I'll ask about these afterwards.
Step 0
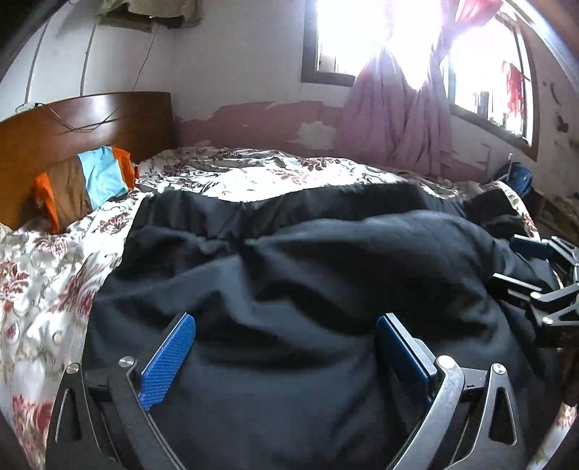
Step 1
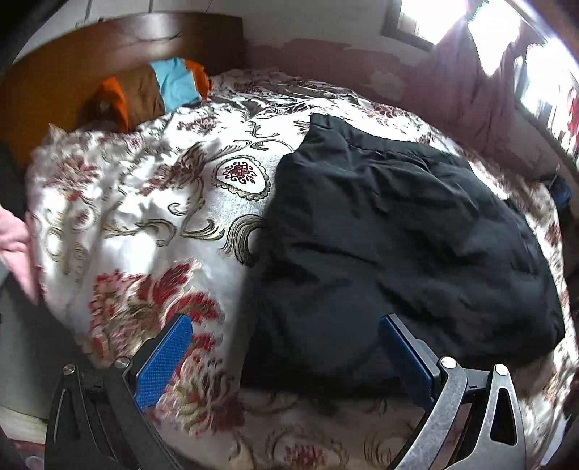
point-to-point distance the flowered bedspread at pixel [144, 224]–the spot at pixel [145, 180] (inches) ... 6.5
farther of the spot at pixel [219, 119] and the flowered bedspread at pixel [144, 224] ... spot at pixel [219, 119]
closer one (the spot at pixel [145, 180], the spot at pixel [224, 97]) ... spot at pixel [145, 180]
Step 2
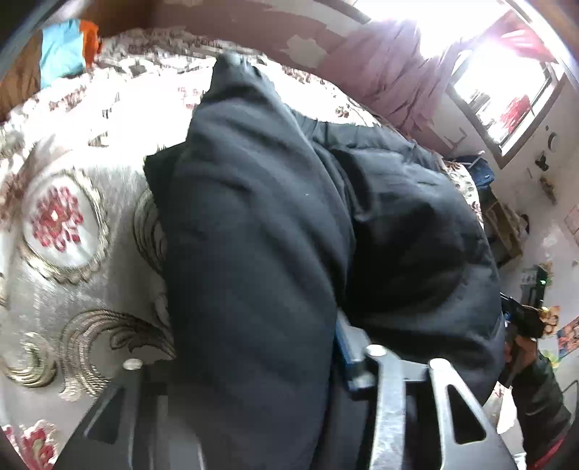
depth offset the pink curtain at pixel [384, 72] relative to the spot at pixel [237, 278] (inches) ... 27.7
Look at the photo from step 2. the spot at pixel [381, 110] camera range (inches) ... 36.6
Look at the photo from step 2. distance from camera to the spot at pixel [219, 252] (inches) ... 2.7
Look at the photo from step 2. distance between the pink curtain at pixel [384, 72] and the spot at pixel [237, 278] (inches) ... 49.0
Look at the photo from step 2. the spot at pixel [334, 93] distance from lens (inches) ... 25.4
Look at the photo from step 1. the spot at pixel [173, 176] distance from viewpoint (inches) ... 11.6
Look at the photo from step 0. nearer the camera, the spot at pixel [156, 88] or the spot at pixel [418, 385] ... spot at pixel [418, 385]
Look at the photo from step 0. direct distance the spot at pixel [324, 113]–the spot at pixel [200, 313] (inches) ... 49.3
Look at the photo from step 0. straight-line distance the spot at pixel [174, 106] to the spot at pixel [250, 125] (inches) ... 22.8
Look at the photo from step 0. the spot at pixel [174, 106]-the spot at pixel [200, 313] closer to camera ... spot at pixel [200, 313]
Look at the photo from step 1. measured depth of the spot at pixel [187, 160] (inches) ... 12.1
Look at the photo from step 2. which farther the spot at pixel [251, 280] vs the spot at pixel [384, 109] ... spot at pixel [384, 109]
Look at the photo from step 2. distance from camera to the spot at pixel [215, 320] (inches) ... 2.4
